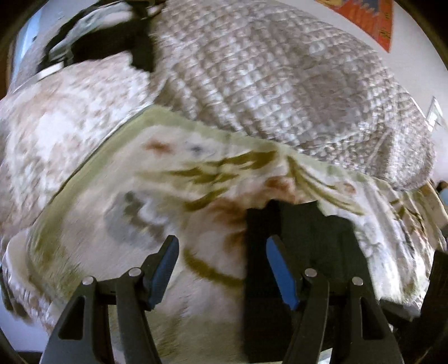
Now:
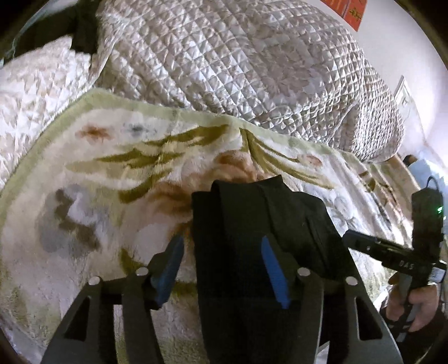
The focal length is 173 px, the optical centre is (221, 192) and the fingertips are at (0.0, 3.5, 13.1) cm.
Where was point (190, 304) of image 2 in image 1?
[236, 294]
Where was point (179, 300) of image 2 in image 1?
[227, 290]
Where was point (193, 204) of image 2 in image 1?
[247, 218]
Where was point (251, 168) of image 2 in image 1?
[294, 193]
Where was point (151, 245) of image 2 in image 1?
[210, 247]
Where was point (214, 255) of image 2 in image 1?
[261, 259]
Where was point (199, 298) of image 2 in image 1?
[245, 289]
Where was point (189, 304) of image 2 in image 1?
[236, 294]
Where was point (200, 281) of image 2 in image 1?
[248, 277]
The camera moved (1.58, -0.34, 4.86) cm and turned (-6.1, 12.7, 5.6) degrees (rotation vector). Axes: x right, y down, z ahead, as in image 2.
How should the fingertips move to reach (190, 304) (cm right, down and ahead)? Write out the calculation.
Match in image 1: (236, 294)
Lens distortion: too large to triangulate
Depth ≈ 12.3 cm
Right of the camera ≈ -2.6 cm
Down from the camera ≈ 9.6 cm
Offset = (right, down, depth) − fingertips = (-2.6, 9.6, 12.3) − (0.0, 3.5, 13.1) = (-2.6, 6.1, -0.8) cm
Would the fingertips close on that exact spot? no
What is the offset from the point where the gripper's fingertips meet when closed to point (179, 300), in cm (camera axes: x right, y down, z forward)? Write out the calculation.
Match in image 1: (227, 290)
Lens distortion: too large to triangulate
Depth ≈ 12.3 cm
Right of the camera ≈ -3.6 cm
Down from the camera ≈ 9.2 cm
Offset = (right, down, depth) − fingertips = (-3.6, 9.2, 12.3) − (0.0, 3.5, 13.1) = (-3.6, 5.7, -0.8) cm
Would the fingertips close on that exact spot? no
